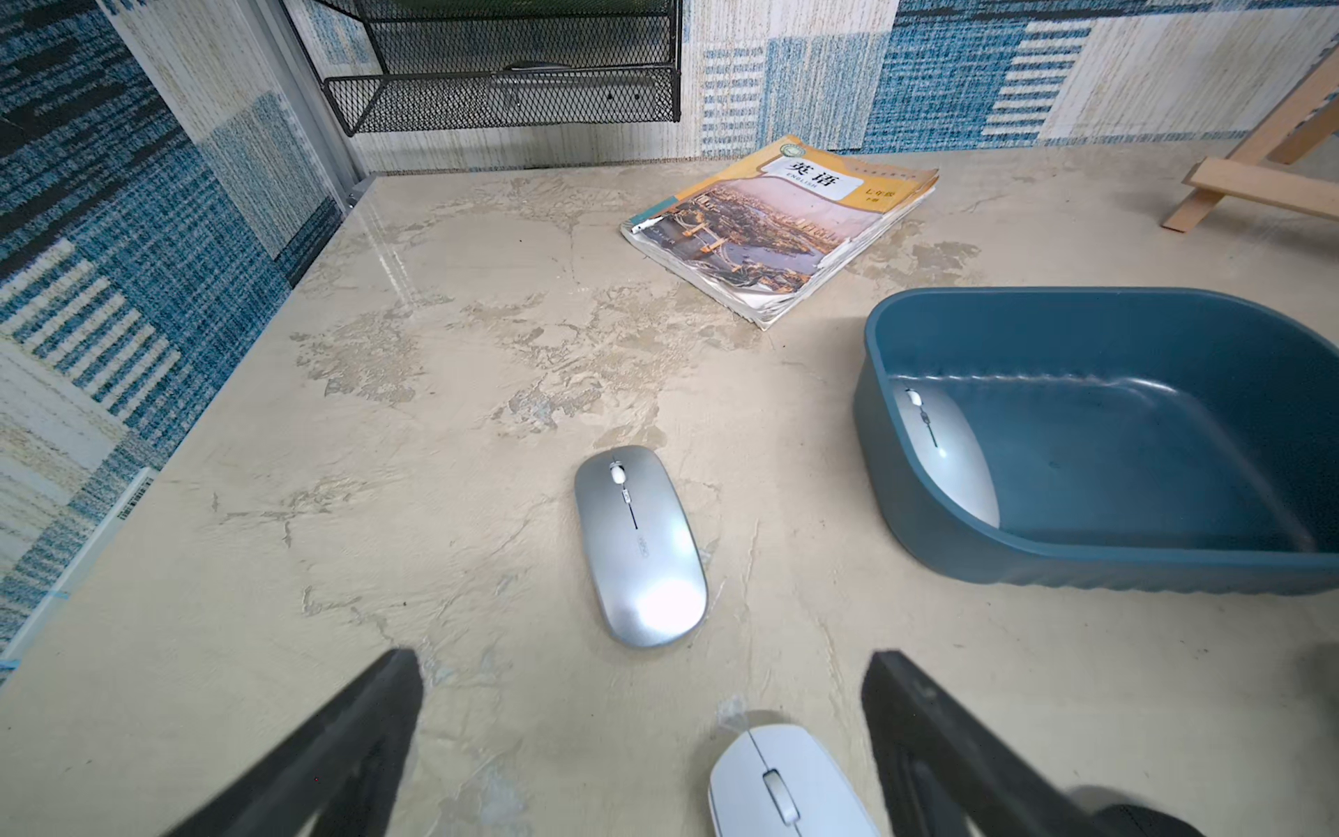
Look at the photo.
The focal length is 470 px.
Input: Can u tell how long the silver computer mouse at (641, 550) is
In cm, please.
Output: 10.2 cm
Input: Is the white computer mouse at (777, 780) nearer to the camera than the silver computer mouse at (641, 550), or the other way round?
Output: the white computer mouse
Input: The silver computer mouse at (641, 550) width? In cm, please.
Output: 5.4 cm
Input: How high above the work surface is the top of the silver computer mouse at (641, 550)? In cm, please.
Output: 2.4 cm
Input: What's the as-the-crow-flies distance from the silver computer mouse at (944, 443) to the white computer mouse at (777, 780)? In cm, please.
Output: 18.0 cm
